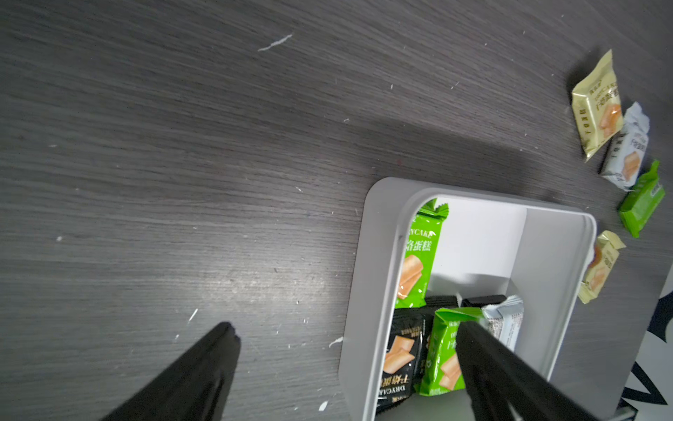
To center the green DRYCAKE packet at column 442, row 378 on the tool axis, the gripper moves 0.088m right and 0.123m down.
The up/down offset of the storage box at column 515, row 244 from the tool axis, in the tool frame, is 0.058m down.
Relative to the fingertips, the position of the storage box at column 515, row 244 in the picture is higher.
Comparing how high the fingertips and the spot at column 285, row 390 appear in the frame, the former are higher.
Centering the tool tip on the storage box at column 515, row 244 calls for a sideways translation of 0.185m right.
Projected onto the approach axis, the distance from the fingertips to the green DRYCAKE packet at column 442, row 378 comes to 0.053m.
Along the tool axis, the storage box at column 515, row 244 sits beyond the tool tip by 0.140m.
